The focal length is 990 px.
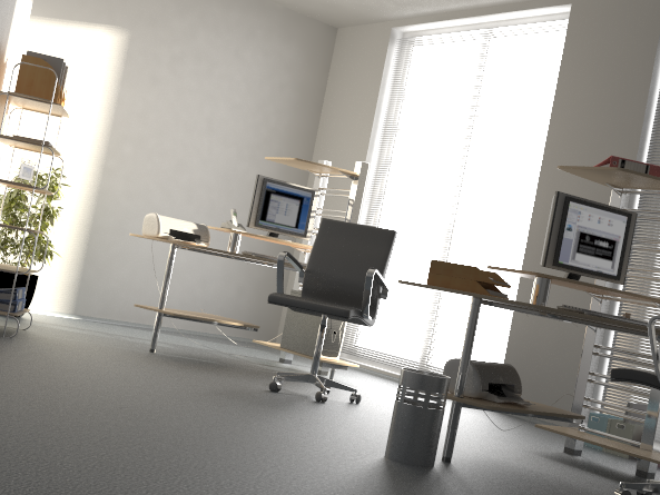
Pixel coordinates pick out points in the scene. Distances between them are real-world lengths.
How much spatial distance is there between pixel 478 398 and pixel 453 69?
435 cm

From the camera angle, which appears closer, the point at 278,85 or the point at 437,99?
the point at 437,99

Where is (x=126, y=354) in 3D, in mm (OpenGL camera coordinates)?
(-1229, -648, -6050)

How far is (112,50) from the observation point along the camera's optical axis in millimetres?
7929

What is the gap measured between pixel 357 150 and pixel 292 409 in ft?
13.3

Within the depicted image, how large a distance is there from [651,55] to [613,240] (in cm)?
197

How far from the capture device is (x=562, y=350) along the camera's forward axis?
21.2 feet

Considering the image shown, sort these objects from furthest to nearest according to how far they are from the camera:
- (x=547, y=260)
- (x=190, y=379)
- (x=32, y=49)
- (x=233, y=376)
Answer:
(x=32, y=49)
(x=233, y=376)
(x=190, y=379)
(x=547, y=260)

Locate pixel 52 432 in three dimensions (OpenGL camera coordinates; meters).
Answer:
(-0.91, -0.61, -3.30)

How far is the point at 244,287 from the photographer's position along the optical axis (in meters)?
8.84

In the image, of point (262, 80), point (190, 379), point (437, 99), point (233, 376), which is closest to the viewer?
point (190, 379)

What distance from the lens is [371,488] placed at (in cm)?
332

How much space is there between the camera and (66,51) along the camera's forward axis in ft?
25.3

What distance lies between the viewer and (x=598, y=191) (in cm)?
645

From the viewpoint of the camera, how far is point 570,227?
15.7ft

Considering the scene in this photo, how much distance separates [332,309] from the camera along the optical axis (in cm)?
540

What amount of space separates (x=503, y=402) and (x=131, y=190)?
4.67 meters

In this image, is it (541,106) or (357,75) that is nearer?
(541,106)

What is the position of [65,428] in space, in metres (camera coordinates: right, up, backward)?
(-0.90, -0.62, -3.40)

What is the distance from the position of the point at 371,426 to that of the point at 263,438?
1052 millimetres

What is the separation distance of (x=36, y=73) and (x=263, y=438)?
10.1 feet

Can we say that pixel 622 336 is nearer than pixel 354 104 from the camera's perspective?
Yes

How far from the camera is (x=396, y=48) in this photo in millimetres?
8597
